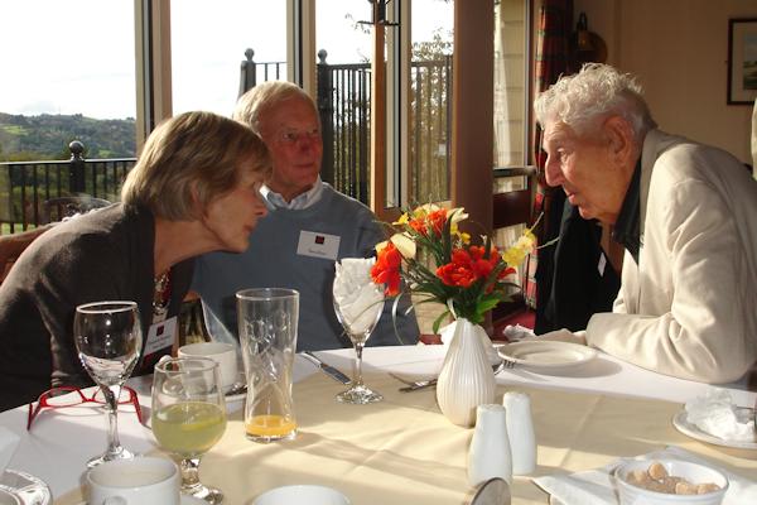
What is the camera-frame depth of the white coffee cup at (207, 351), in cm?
141.0
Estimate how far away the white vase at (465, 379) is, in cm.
127.5
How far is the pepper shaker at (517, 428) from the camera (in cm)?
107.2
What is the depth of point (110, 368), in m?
1.111
